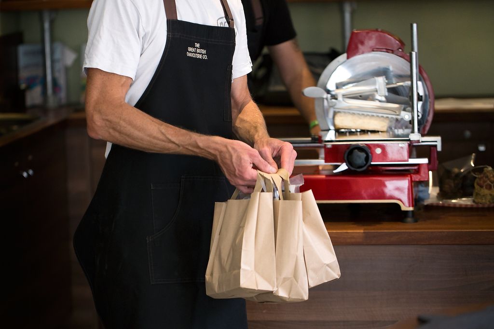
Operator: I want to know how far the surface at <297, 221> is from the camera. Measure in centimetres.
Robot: 225.7 centimetres
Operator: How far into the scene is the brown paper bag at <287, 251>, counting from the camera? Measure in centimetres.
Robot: 224.5 centimetres
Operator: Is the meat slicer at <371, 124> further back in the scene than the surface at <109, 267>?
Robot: Yes
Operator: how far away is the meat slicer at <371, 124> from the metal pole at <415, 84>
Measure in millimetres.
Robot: 217 millimetres
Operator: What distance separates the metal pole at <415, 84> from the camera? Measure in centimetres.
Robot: 277.2 centimetres
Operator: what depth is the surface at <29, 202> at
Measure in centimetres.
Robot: 390.7 centimetres
